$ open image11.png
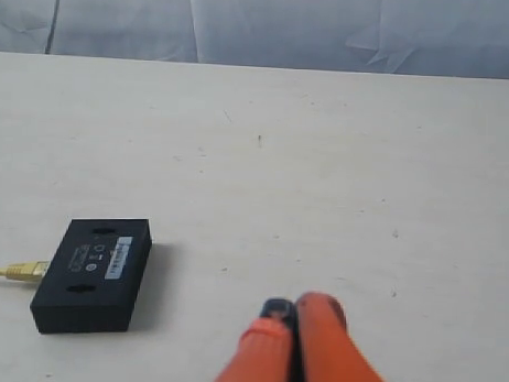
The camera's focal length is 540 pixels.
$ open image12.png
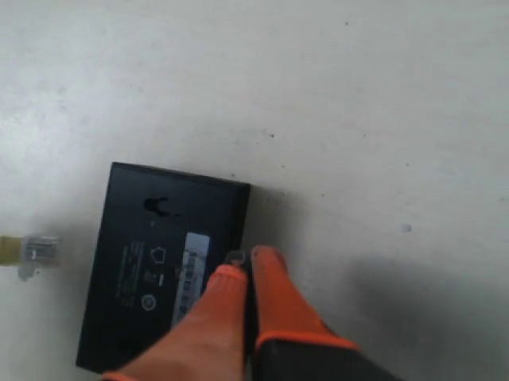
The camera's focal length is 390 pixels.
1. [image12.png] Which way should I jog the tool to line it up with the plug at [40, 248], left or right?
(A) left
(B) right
A
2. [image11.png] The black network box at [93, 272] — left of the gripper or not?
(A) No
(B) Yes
B
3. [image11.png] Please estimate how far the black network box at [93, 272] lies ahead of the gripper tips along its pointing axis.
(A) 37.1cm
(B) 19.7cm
B
